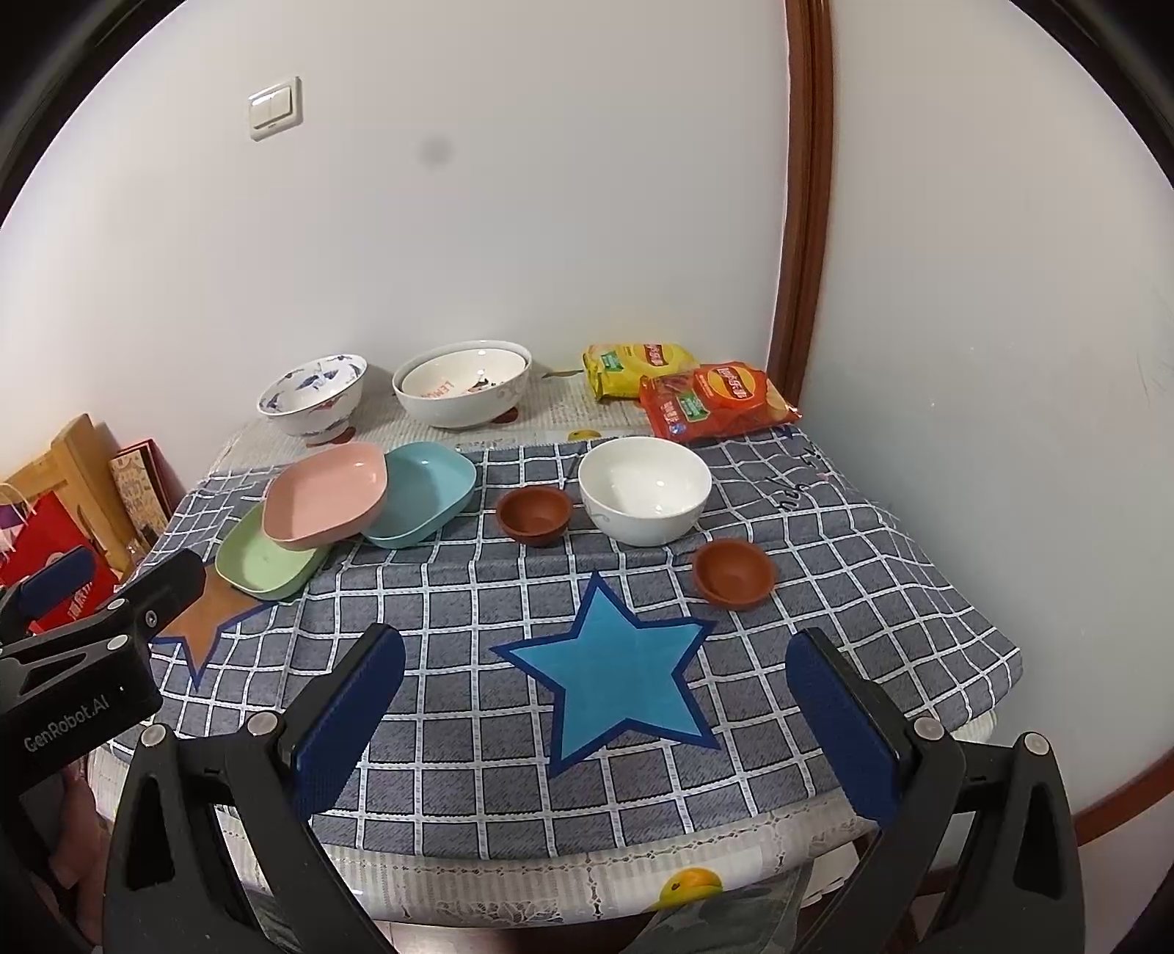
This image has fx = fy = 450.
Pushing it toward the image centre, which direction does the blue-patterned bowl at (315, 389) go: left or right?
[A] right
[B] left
[A] right

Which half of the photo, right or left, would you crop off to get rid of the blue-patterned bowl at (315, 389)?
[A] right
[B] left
[B] left

